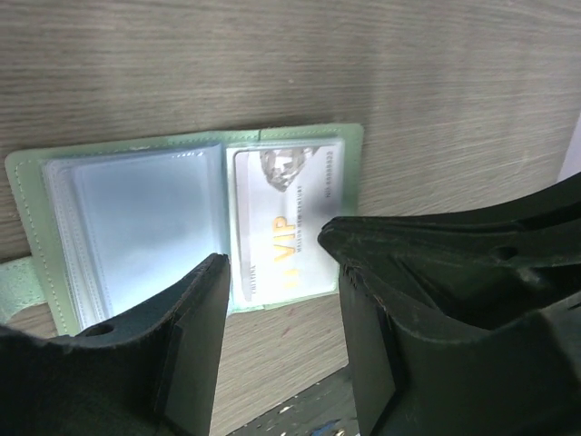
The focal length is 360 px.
> How far apart are the jaw tips and the pale green card holder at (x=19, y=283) in cm?
10.7 centimeters
